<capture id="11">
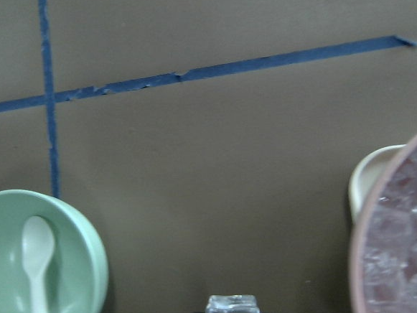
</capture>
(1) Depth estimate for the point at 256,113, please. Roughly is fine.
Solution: roughly 12 inches
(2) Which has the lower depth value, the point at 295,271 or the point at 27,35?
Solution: the point at 295,271
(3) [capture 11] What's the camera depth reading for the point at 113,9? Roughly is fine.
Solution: roughly 13 inches
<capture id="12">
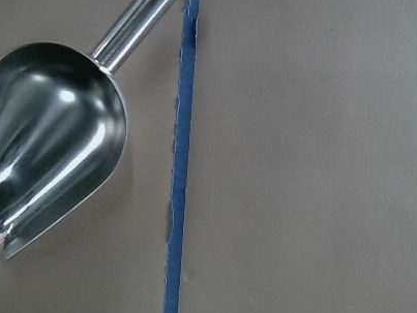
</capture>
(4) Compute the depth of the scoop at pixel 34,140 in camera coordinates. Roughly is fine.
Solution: roughly 12 inches
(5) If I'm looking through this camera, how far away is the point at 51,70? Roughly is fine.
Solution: roughly 11 inches
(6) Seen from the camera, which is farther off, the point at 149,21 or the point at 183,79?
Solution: the point at 183,79
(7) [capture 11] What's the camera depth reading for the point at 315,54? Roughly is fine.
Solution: roughly 12 inches
